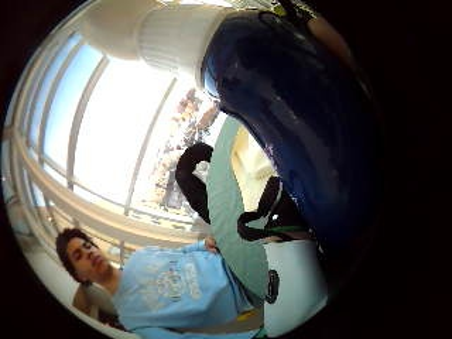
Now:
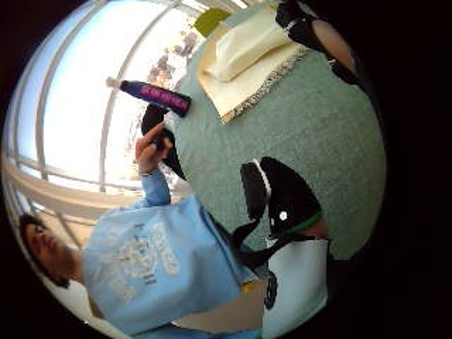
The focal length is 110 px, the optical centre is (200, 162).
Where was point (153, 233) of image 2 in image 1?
[185, 270]
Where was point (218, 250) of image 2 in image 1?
[229, 287]
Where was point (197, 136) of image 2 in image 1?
[225, 210]
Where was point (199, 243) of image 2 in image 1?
[218, 282]
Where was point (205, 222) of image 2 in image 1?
[224, 269]
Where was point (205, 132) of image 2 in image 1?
[232, 211]
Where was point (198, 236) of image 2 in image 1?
[217, 277]
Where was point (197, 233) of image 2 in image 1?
[217, 275]
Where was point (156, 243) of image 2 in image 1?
[187, 277]
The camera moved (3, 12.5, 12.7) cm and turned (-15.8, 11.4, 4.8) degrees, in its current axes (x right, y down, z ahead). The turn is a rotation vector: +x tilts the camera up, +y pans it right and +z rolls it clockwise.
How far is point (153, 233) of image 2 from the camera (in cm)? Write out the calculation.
Match in image 1: (185, 270)
Lens distortion: too large to triangulate
Depth: about 23.5 cm
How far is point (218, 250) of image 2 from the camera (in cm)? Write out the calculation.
Match in image 1: (229, 287)
Lens distortion: too large to triangulate
Depth: about 17.6 cm
